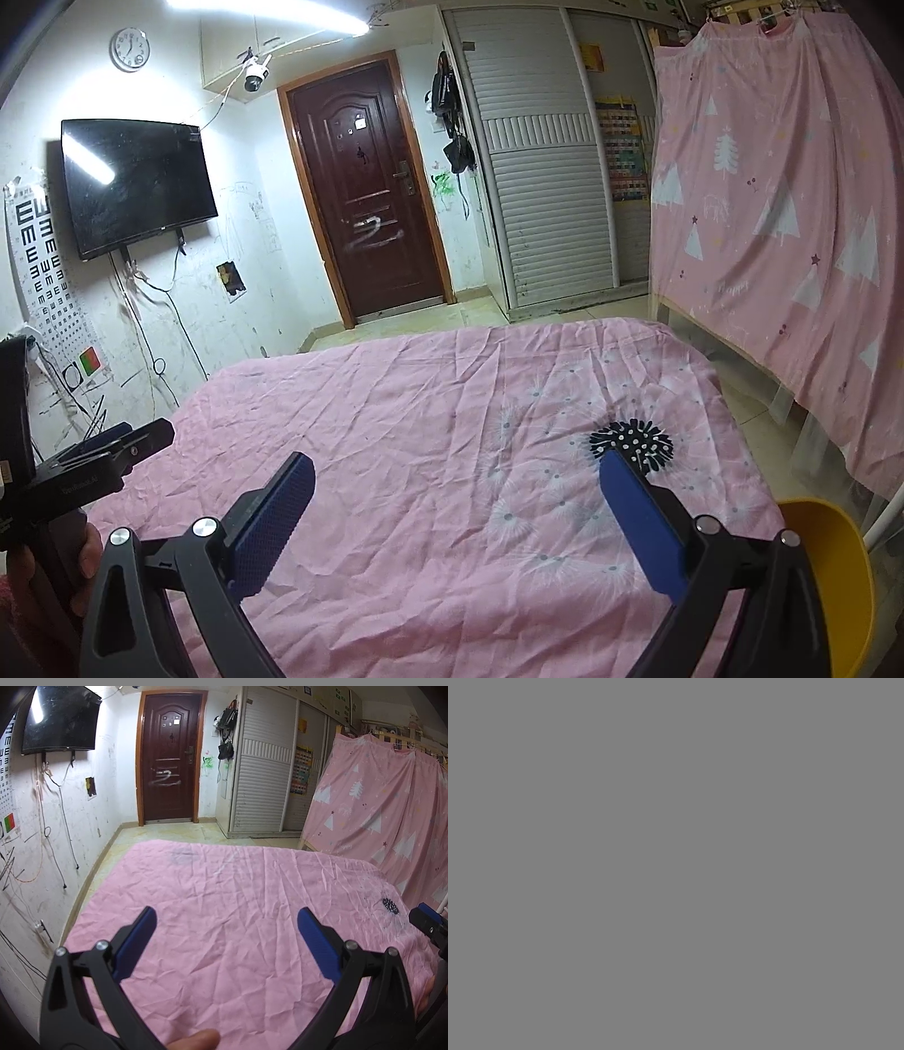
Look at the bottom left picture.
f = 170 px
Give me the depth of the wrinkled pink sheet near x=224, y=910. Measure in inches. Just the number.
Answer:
7.9
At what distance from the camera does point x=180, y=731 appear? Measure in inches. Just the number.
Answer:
69.6
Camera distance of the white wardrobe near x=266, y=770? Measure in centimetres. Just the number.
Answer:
177.5
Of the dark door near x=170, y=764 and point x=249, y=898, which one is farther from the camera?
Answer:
dark door near x=170, y=764
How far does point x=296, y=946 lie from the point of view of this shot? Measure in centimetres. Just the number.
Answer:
16.1
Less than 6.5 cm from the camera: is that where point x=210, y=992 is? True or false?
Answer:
false
